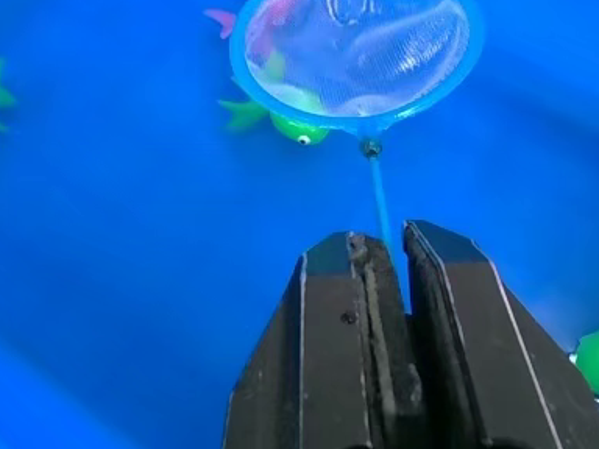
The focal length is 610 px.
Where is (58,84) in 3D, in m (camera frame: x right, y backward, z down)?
(-0.093, -0.243, -0.055)

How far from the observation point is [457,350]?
0.064m

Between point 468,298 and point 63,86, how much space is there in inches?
8.46

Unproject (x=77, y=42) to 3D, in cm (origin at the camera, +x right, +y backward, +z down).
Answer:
(-9.0, -25.0, -7.4)

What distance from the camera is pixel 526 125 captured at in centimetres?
20.9

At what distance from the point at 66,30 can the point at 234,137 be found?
92 mm

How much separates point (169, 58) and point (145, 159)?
0.045 metres

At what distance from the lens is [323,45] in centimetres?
18.3

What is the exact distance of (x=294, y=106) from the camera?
170 mm

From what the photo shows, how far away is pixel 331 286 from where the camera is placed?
7.3 cm

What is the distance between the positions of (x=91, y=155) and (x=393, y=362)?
18.7cm

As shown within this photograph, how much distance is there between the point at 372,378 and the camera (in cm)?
6.4

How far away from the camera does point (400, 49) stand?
0.576 ft

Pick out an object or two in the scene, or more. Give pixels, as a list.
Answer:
- green fish (275,119)

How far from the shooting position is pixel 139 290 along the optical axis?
20.3 centimetres

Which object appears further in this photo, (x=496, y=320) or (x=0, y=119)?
(x=0, y=119)

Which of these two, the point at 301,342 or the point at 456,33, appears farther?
the point at 456,33

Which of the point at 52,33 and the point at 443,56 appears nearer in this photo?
the point at 443,56
